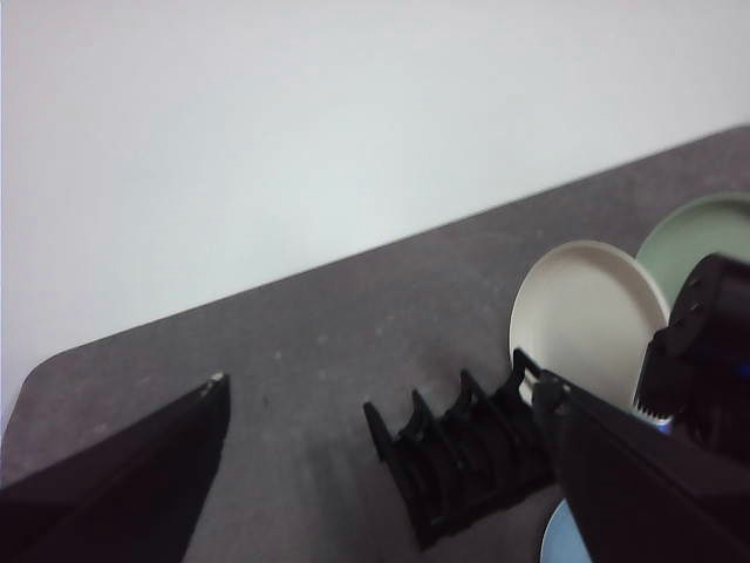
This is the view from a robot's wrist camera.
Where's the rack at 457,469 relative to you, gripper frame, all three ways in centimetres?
right 7.1 cm, down 27.7 cm, forward 30.2 cm

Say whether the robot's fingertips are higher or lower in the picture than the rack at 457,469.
higher

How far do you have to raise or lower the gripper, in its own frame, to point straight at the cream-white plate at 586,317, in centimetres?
down 14.3 cm

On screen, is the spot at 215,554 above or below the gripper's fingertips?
below

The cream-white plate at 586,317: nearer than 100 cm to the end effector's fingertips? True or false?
true

